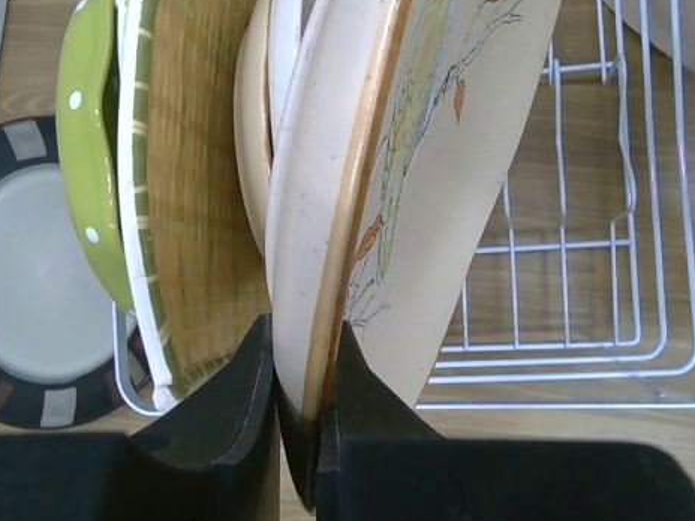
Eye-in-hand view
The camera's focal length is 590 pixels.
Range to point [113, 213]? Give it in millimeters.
221 millimeters.

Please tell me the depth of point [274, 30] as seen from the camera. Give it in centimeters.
20.0 centimeters.

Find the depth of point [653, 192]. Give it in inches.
14.9 inches.

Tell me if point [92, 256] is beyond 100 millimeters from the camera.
Yes.

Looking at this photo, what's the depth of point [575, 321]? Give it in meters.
0.387 meters.

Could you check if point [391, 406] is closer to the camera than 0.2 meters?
Yes.

